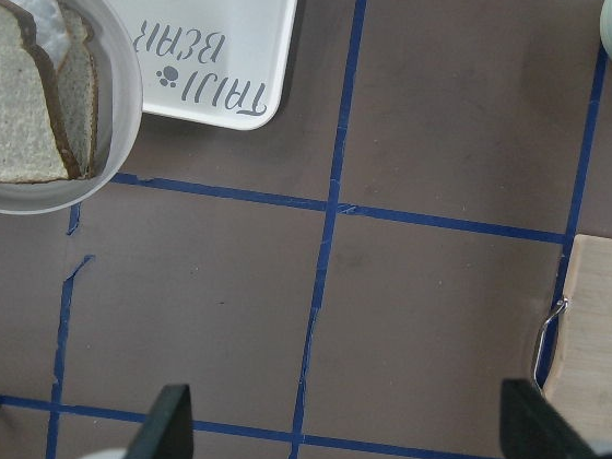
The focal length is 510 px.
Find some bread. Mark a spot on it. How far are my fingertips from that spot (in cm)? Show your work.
Where the fingertips would meet: at (342, 392), depth ≈ 16.0 cm
Bread: at (10, 138), depth ≈ 34.1 cm
Forward = object depth - fingertip depth = 34.1 - 16.0 = 18.1 cm
Right of the fingertips ≈ -21.0 cm
Down from the fingertips ≈ -10.6 cm
Straight-line distance = √(forward² + right² + down²) = √(18.1² + (-21.0)² + (-10.6)²) = 29.7 cm
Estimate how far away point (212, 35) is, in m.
0.48
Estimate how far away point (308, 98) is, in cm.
48.4
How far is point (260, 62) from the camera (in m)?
0.48
